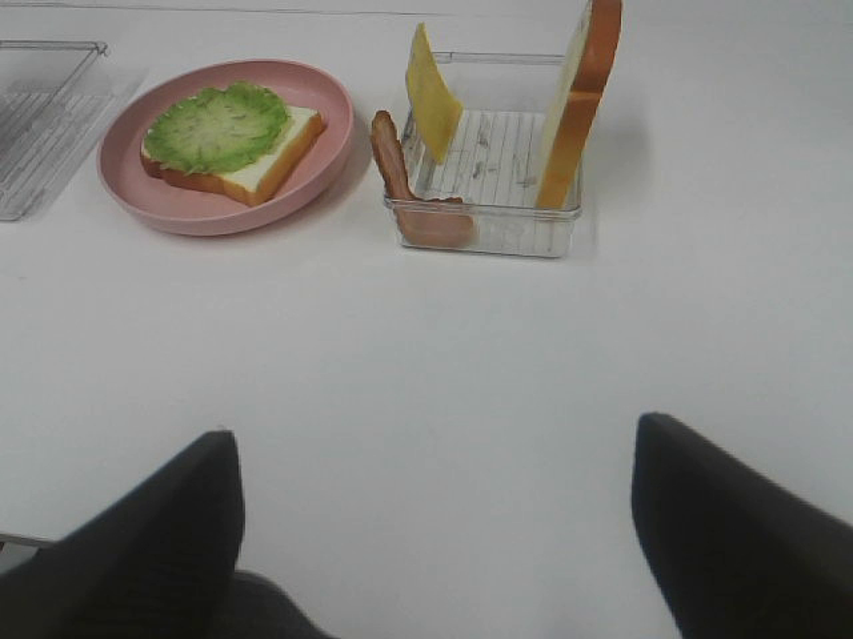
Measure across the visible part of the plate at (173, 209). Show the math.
Physical size ≈ 19.9 cm
Opposite edges: (99, 174), (352, 123)
Size in the image = sqrt((352 - 99)^2 + (174 - 123)^2) = 258 px
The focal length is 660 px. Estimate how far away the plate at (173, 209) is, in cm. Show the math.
Distance from the camera = focal length * physical size / size in the image = 660 * 19.9 / 258 = 50.9 cm
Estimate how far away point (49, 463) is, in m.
0.391
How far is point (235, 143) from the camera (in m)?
0.529
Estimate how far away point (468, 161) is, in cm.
54.2
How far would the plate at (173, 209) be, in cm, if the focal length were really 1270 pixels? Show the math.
Distance from the camera = focal length * physical size / size in the image = 1270 * 19.9 / 258 = 98.0 cm
